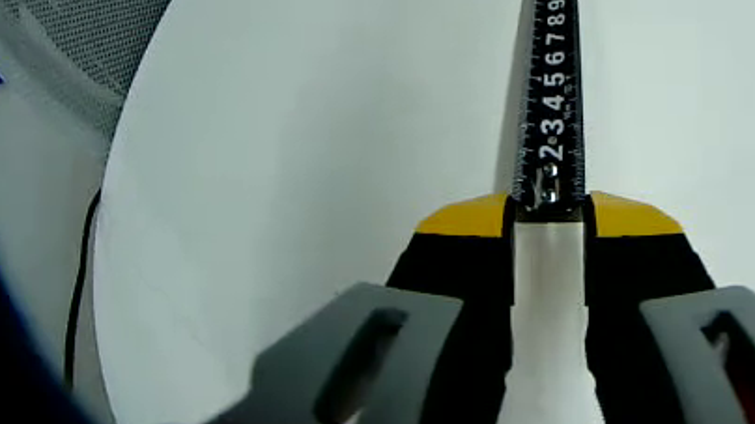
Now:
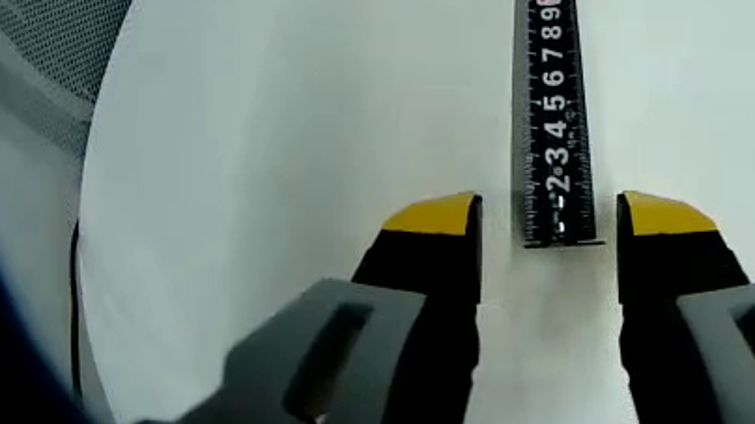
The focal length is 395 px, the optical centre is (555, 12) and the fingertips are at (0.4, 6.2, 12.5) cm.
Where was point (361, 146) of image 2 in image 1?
[387, 150]
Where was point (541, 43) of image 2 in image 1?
[545, 30]
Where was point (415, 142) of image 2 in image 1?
[437, 146]
